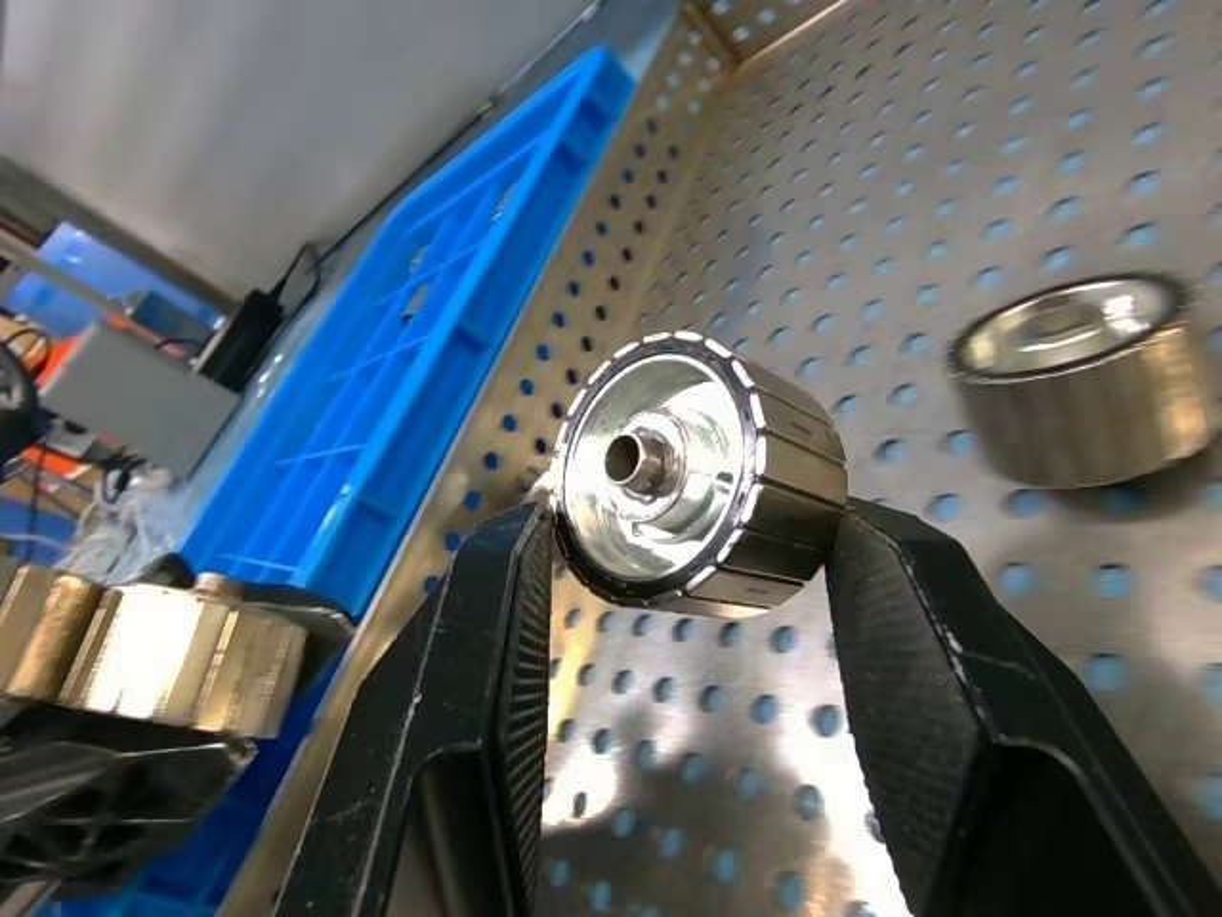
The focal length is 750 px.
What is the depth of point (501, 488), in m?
0.252
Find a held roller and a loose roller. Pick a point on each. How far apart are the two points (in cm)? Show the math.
Held roller: pixel (699, 470), depth ≈ 9.7 cm
Loose roller: pixel (1091, 373), depth ≈ 10.9 cm
Difference across the image ≈ 6.1 cm
Depth difference = 10.9 − 9.7 = 1.2 cm
Total distance = √(difference across the image² + depth difference²) = √(6.1² + 1.2²) = 6.2 cm
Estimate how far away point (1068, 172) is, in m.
0.172
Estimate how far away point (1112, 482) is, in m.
0.129
